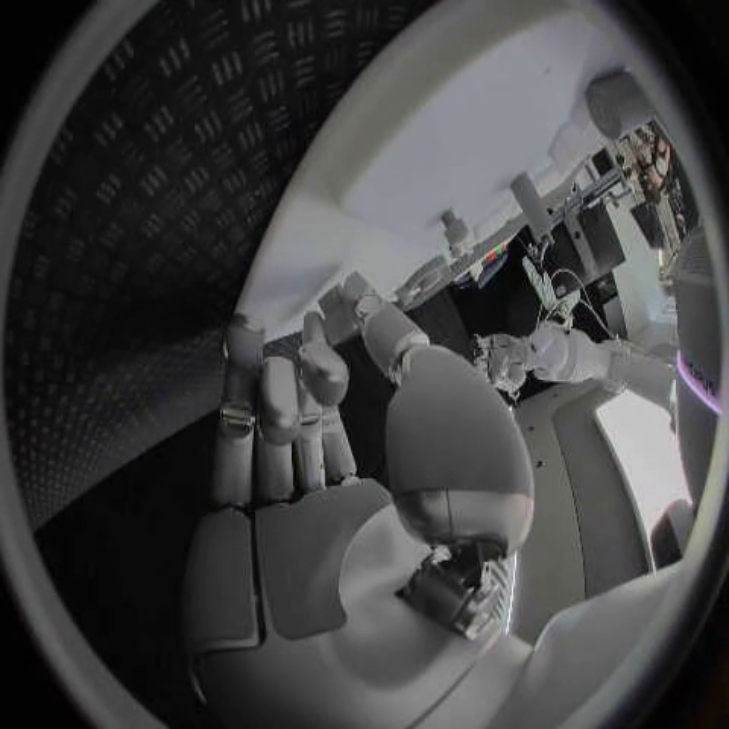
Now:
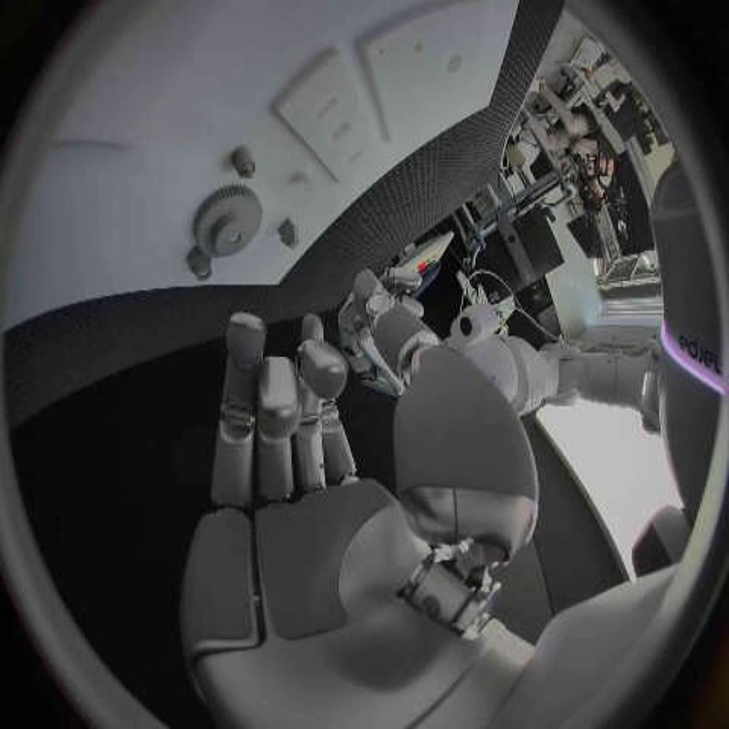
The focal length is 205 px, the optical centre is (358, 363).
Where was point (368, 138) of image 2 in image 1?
[501, 220]
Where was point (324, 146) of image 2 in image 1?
[483, 232]
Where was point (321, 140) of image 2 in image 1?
[484, 231]
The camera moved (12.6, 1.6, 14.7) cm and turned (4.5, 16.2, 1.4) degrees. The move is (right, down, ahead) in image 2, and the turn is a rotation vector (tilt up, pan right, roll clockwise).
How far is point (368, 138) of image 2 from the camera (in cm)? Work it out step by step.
Same point in image 1: (501, 220)
Lens distortion: too large to triangulate
Depth ≈ 15.0 cm
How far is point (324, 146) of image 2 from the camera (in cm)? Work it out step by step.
Same point in image 1: (483, 232)
Lens distortion: too large to triangulate
Depth ≈ 13.2 cm
